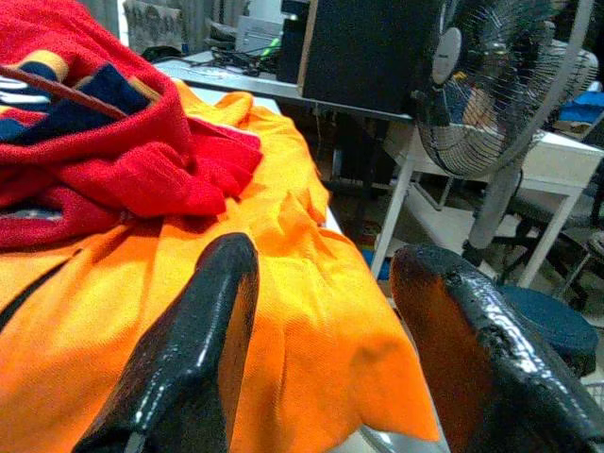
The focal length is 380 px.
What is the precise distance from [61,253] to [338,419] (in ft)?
0.517

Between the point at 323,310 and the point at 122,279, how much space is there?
0.098m

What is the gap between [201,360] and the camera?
5.8 centimetres

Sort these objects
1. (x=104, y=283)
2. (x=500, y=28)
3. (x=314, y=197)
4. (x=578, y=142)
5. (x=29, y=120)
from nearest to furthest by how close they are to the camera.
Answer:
(x=104, y=283) < (x=29, y=120) < (x=314, y=197) < (x=500, y=28) < (x=578, y=142)

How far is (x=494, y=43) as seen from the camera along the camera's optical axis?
70.4 centimetres

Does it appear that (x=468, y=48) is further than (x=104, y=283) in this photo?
Yes

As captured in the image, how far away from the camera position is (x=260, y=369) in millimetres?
170

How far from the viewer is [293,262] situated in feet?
0.750

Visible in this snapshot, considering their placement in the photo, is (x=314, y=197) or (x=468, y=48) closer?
(x=314, y=197)

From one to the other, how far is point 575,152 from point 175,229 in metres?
1.176

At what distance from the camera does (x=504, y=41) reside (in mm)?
697

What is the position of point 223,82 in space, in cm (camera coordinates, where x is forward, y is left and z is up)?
(98.1, 20.1, 35.8)

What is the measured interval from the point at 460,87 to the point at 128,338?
2.470ft

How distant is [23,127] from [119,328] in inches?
5.93

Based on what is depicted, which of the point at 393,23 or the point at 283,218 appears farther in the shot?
the point at 393,23

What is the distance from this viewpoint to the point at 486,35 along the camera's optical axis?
0.711 m

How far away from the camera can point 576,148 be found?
1.031 meters

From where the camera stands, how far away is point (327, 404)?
181 millimetres

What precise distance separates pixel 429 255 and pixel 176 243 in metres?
0.155

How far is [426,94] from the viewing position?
828mm

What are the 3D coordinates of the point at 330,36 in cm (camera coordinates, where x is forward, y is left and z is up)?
(92.1, -7.3, 44.9)

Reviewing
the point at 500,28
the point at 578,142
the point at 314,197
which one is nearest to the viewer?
the point at 314,197

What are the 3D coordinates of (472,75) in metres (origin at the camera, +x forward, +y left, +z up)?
(0.724, -0.328, 0.278)
